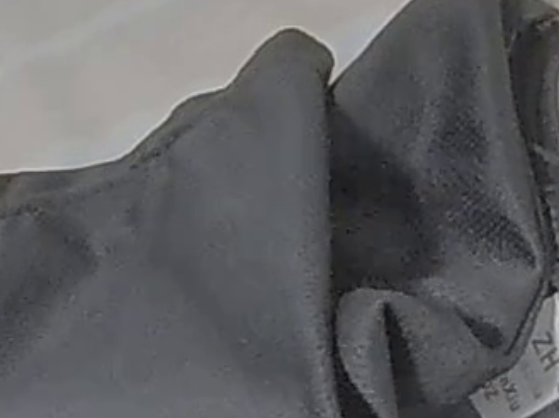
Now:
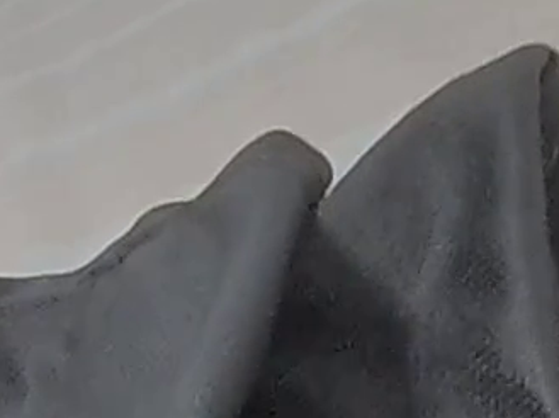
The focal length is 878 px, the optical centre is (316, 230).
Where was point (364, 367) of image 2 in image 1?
[382, 212]
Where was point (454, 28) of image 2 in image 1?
out of view
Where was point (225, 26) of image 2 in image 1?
out of view
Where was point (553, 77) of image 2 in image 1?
out of view
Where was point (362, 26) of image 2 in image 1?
out of view
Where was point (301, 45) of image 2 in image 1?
out of view
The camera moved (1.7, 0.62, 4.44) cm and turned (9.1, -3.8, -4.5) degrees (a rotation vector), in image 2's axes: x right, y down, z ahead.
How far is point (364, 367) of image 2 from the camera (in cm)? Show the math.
In image 1: (382, 212)
Lens distortion: small
With the camera's turn undone = (382, 212) rotated by (-9.1, 3.8, 4.5) degrees = (438, 360)
Disparity in x = 438 - 364 = 74 px
Pixels from centre = 438 - 316 = 122 px
Depth = (focal length · move right - pixels from centre · move ahead) / disparity = (878 · 1.7 - 122 · 4.44) / 74 = (1492.6 - 541.68) / 74 = 950.92 / 74 = 12.9 cm
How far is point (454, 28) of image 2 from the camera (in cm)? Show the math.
In image 1: out of view, so can't triangulate
Estimated depth ≈ 21.8 cm
